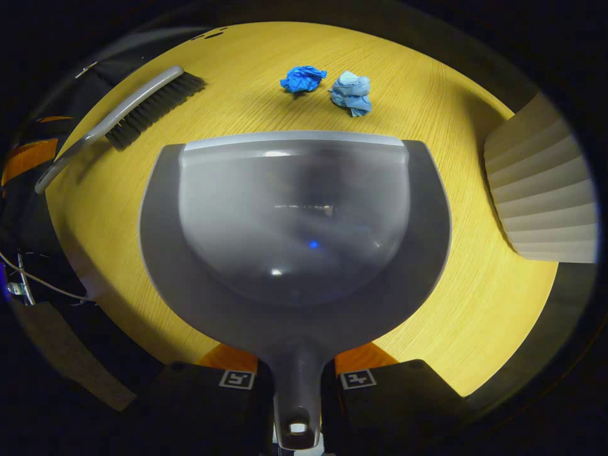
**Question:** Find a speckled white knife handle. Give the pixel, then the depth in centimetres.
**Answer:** This photo doesn't show any speckled white knife handle.

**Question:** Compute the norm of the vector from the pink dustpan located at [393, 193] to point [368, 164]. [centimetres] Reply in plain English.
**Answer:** I don't see a pink dustpan.

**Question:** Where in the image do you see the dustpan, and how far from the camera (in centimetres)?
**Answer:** [295, 221], 12.9 centimetres

